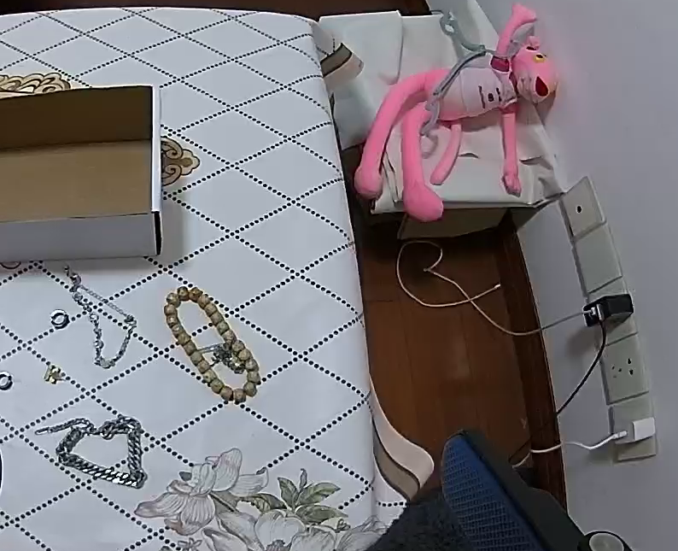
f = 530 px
Could you estimate how far the surface at column 235, row 8 is from the camera?
[1] 12.2 inches
[2] 23.5 inches
[3] 6.3 inches
[4] 45.2 inches
[4]
For the log: distance between the surface at column 177, row 338 and the surface at column 148, row 420?
[1] 0.3 inches
[2] 1.3 inches
[3] 2.6 inches
[4] 0.7 inches
[3]
Which one is more distant from the lens: the surface at column 148, row 420 or the surface at column 275, row 287?
[1] the surface at column 148, row 420
[2] the surface at column 275, row 287
[2]
What's the distance from my viewpoint to the surface at column 208, row 99?
[1] 10.9 inches
[2] 18.6 inches
[2]
For this image, determine the depth of the surface at column 636, row 190.
[1] 14.5 inches
[2] 27.0 inches
[2]
Report the depth value at the surface at column 86, row 260.
[1] 8.8 inches
[2] 25.7 inches
[3] 15.0 inches
[3]
